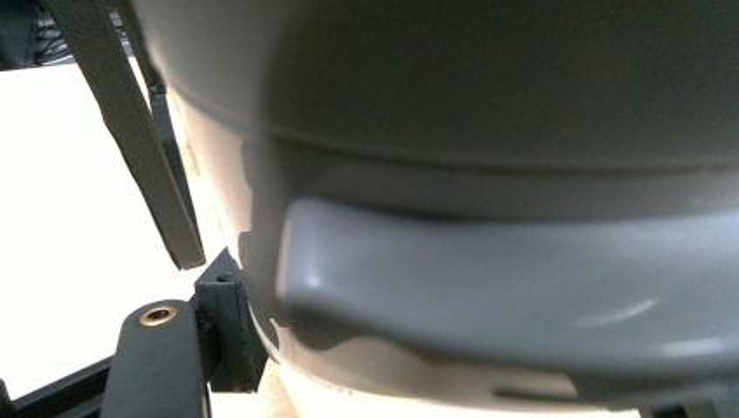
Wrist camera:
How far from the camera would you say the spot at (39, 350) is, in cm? 19.3
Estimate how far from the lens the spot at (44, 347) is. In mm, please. 194
